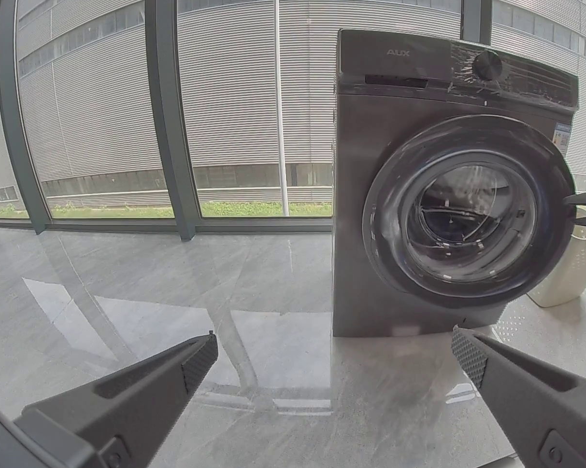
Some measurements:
whats closer to the camera pixel (130, 66) or pixel (436, 83)
Answer in a sentence.
Of the two, pixel (130, 66) and pixel (436, 83), the one nearest the camera is pixel (436, 83).
whats closer to the camera pixel (269, 266) or pixel (300, 322)
Answer in a sentence.
Of the two, pixel (269, 266) and pixel (300, 322), the one nearest the camera is pixel (300, 322).
whats closer to the camera pixel (515, 91) or pixel (246, 335)
Answer in a sentence.
Of the two, pixel (515, 91) and pixel (246, 335), the one nearest the camera is pixel (515, 91).
